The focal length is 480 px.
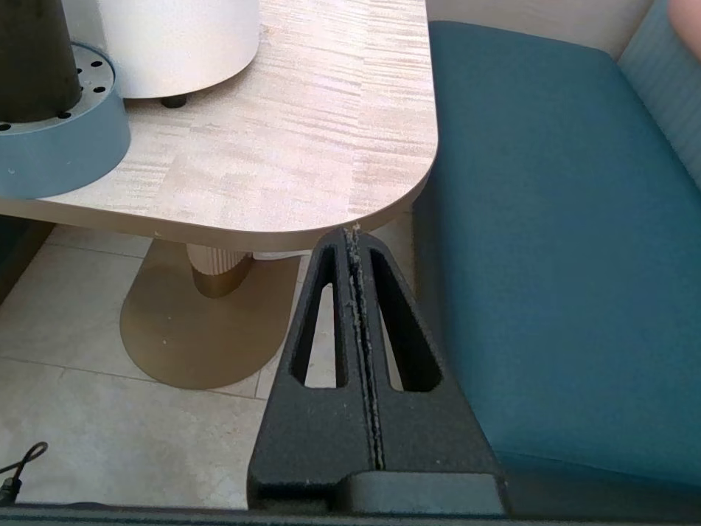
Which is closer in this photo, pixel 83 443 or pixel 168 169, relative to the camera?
pixel 168 169

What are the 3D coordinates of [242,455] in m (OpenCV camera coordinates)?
(-0.213, 0.378, 0.919)

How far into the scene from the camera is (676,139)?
3.569 ft

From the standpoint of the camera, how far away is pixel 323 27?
51.3cm

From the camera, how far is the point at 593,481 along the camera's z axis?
0.598 metres

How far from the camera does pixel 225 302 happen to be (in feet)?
3.635

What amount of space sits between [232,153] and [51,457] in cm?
81.9

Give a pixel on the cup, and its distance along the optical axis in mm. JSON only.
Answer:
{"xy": [9, 57], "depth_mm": 244}

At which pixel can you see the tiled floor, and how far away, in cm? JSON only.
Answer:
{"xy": [89, 412], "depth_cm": 90.9}

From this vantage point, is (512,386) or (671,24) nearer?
(512,386)

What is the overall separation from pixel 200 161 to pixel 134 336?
804 mm

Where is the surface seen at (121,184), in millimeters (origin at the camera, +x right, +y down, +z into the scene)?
(-159, -54, 317)

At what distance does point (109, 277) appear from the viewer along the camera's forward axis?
111.7 cm

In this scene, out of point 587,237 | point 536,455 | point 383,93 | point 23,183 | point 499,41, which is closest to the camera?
point 23,183

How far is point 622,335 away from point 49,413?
1015mm

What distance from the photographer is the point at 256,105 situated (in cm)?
40.3

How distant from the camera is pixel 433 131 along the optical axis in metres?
0.416

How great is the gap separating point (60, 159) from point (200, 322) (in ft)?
2.689

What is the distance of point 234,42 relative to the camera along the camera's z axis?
37.9 cm
